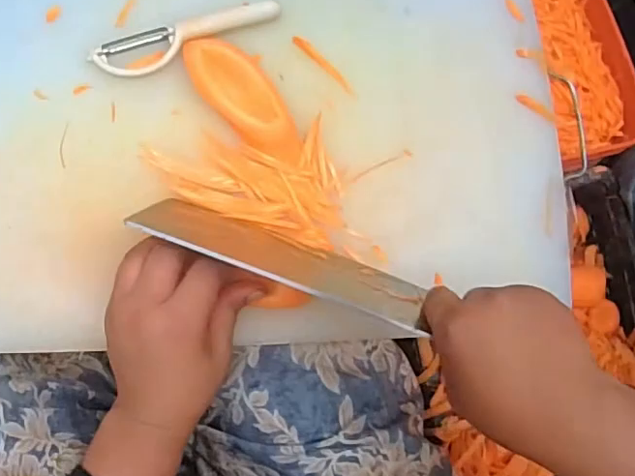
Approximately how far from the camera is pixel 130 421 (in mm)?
338

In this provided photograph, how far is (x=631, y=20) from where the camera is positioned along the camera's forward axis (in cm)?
71.2

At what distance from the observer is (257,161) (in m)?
0.407

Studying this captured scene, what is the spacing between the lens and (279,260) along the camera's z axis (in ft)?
1.227

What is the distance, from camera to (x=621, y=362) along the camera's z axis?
2.249ft

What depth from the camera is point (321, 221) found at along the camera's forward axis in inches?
16.48

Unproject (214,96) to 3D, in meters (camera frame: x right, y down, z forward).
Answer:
(-0.069, -0.099, 0.400)

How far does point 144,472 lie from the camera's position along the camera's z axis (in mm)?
326

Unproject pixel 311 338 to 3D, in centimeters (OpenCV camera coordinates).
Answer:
(-0.4, 7.6, 44.6)

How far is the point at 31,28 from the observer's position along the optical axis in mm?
382

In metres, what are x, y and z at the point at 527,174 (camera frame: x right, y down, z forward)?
(0.175, -0.054, 0.468)

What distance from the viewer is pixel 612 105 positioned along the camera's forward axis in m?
0.679
